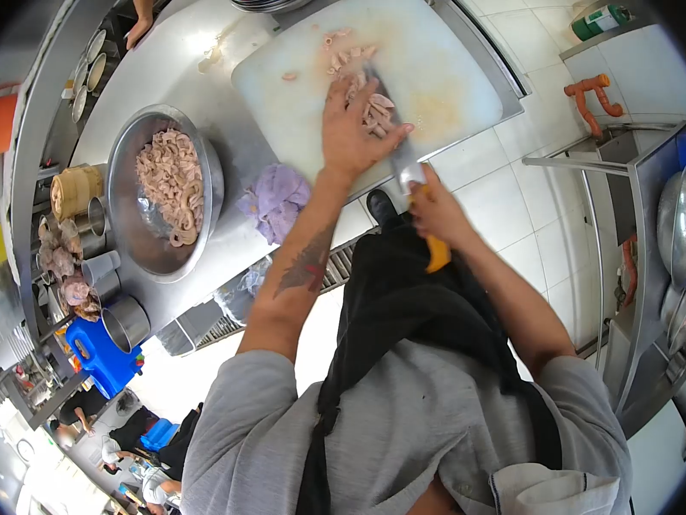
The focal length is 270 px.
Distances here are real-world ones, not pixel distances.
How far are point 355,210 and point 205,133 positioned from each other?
99.3 cm

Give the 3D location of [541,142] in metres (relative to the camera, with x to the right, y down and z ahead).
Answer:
(1.091, -0.645, 1.040)

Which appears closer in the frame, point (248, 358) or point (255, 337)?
point (248, 358)

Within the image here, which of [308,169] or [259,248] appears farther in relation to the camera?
[259,248]

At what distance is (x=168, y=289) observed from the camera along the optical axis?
64.4 centimetres

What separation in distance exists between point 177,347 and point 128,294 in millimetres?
799

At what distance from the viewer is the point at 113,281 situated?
0.68m

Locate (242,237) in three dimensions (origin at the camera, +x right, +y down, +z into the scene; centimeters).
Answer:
(-21.4, -4.3, 53.5)

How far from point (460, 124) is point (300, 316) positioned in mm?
399

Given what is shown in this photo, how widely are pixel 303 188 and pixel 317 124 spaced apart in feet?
0.39

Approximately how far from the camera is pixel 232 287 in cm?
104.5

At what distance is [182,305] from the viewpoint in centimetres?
65.5

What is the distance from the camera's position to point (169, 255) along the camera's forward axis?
555 mm

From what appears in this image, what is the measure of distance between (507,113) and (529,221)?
1.14m

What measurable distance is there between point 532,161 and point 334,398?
1.50 metres

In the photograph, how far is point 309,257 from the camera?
36.7 cm

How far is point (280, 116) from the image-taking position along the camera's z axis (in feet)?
1.37

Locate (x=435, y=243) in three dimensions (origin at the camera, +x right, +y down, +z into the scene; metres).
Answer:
(0.149, -0.023, 0.408)

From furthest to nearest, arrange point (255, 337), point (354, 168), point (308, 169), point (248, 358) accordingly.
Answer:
point (308, 169) > point (354, 168) > point (255, 337) > point (248, 358)

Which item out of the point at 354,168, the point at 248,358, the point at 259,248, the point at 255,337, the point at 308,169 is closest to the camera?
the point at 248,358

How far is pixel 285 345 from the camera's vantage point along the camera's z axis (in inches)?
12.38

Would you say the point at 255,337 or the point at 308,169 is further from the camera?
the point at 308,169

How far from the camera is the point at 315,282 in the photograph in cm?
37.2
